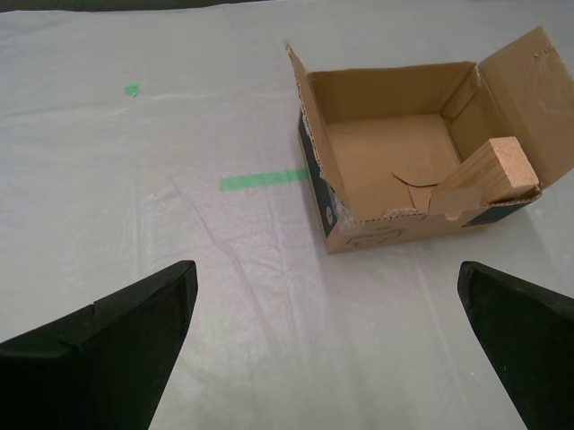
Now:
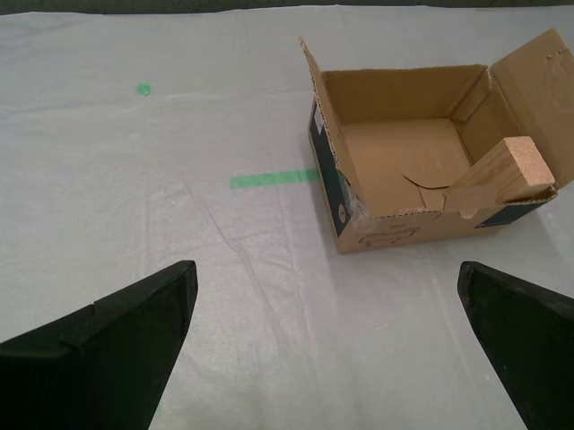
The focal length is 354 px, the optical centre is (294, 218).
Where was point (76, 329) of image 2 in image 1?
on the gripper
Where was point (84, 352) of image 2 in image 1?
on the gripper
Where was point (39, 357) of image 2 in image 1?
on the gripper
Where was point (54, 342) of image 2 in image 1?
on the gripper
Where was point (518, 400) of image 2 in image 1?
on the gripper
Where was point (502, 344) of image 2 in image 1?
on the gripper
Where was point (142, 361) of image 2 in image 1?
on the gripper
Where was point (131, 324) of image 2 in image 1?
on the gripper
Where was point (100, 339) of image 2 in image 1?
on the gripper
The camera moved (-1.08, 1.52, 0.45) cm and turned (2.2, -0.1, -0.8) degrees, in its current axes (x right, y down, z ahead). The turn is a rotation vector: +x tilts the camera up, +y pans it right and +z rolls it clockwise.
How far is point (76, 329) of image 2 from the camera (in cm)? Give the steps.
In image 1: it moves with the camera, so can't triangulate
Depth by eye ≈ 6.3 cm
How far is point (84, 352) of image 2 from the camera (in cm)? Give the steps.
In image 1: it moves with the camera, so can't triangulate
Depth by eye ≈ 5.8 cm
